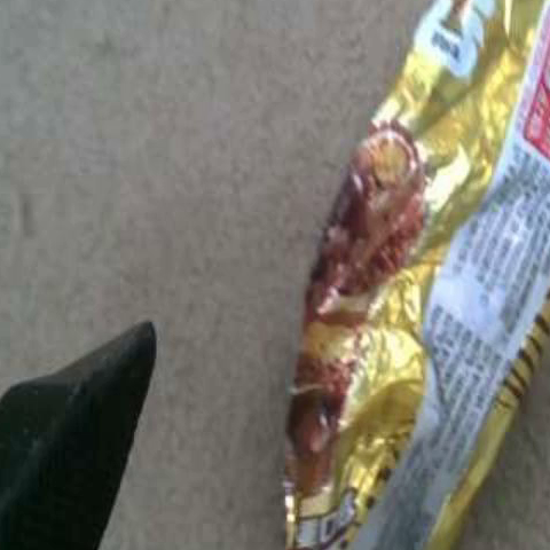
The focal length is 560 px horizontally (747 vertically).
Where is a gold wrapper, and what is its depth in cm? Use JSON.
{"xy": [432, 297], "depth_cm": 15.5}
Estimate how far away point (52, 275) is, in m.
0.182
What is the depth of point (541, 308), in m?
0.159
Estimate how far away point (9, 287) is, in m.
0.182
